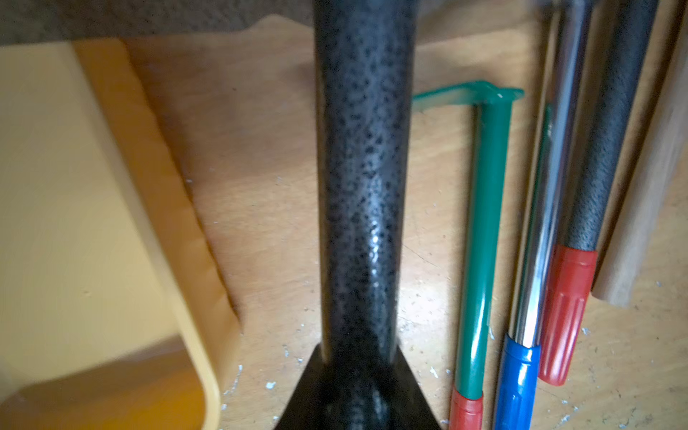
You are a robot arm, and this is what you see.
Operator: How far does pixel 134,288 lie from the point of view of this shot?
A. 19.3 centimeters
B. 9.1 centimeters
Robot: A
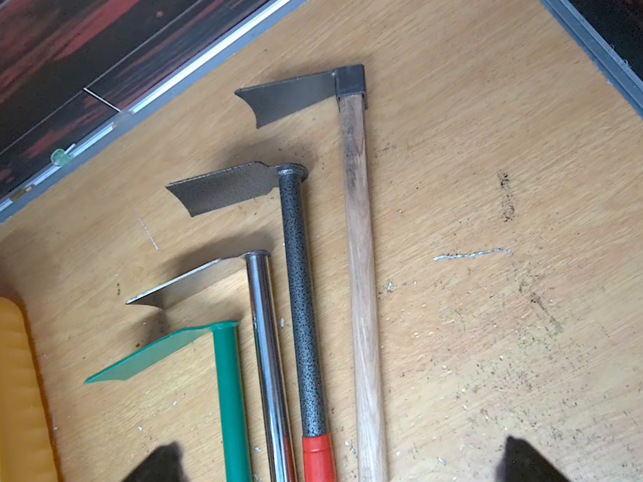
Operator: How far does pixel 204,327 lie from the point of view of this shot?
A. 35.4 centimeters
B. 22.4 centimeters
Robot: A
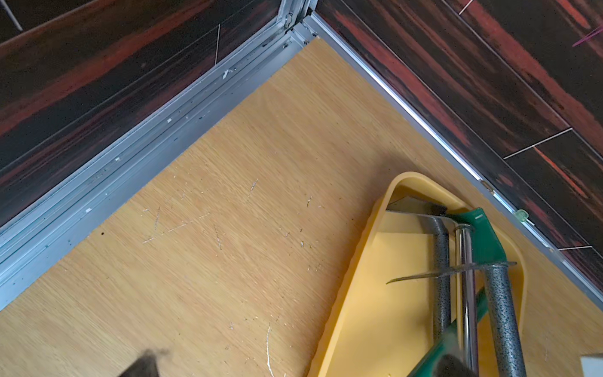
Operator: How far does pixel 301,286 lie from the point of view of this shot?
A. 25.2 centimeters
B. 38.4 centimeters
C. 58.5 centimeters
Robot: B
